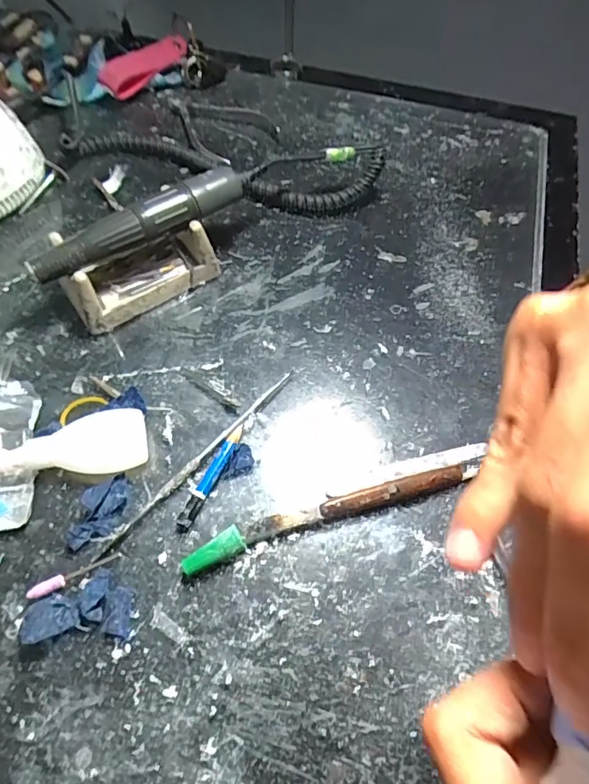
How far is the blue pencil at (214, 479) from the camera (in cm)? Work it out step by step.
Edges: (242, 424), (177, 531)
Real size across the view ≈ 7.1 cm
Apparent size = sqrt((242 - 177)^2 + (531 - 424)^2) = 125 px
Focal length ≈ 500 px
Depth = focal length * real size / apparent size = 500 * 7.1 / 125 = 28.4 cm
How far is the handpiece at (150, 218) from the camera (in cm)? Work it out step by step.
Edges: (33, 272), (242, 177)
Real size across the view ≈ 14.8 cm
Apparent size = sqrt((242 - 33)^2 + (272 - 177)^2) = 230 px
Depth = focal length * real size / apparent size = 500 * 14.8 / 230 = 32.2 cm
